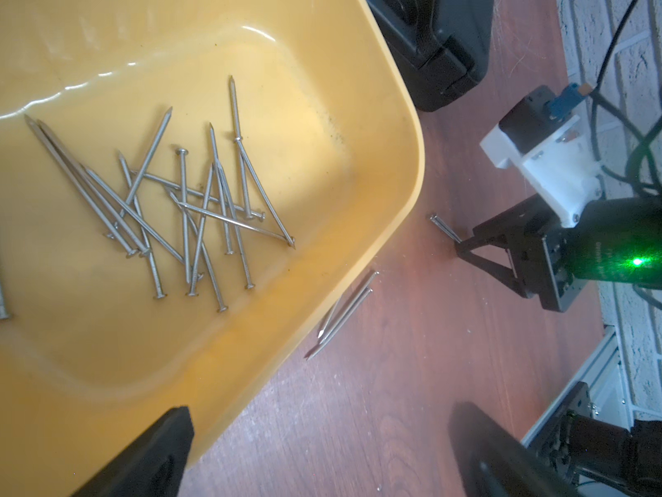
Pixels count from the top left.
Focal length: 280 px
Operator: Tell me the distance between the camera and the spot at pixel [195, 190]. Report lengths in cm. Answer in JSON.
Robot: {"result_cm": 16.4}
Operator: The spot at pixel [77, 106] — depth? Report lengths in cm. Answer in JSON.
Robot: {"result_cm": 13.8}
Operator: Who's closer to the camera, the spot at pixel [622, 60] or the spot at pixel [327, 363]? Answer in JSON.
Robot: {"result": "spot at pixel [327, 363]"}
